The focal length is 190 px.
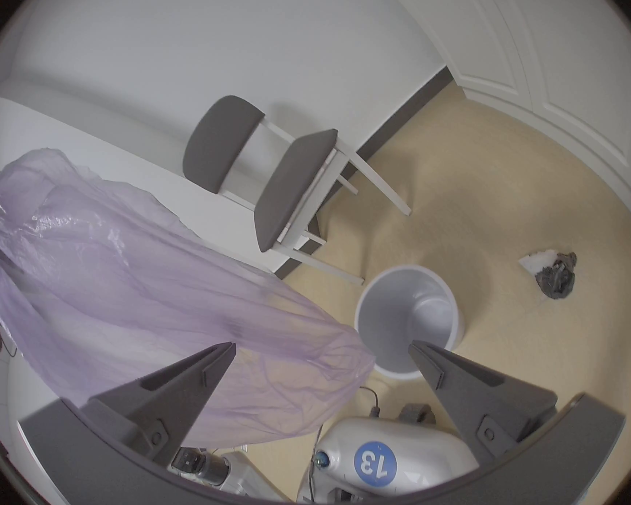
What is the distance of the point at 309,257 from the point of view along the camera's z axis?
601 mm

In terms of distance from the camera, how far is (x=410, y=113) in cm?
79.5

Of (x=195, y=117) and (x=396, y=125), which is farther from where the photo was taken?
(x=396, y=125)

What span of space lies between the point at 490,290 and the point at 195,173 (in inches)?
42.08

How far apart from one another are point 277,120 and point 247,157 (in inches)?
9.88

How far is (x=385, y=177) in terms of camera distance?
841 mm

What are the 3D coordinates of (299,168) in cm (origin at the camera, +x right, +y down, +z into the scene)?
(-4.5, -23.4, 49.8)

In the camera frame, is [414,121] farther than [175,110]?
Yes

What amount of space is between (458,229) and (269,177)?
3.086ft

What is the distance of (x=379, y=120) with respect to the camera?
0.831 metres

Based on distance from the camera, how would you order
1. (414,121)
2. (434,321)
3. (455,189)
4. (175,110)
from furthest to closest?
1. (414,121)
2. (175,110)
3. (455,189)
4. (434,321)

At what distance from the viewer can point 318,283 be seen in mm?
974

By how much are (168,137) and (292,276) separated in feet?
3.478

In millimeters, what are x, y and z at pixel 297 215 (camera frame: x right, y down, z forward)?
(-50, -103, 512)

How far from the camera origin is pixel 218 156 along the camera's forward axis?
64.7cm

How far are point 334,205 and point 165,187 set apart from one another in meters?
0.883

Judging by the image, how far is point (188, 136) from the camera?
2.439 feet

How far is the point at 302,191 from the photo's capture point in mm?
462

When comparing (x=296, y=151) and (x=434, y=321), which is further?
(x=296, y=151)

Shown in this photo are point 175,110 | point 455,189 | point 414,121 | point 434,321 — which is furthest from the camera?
point 414,121

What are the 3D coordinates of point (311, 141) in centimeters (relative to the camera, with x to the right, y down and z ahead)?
(-1.4, -33.5, 51.9)

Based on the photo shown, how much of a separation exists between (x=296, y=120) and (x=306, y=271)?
810 millimetres

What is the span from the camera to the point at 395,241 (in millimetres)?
691
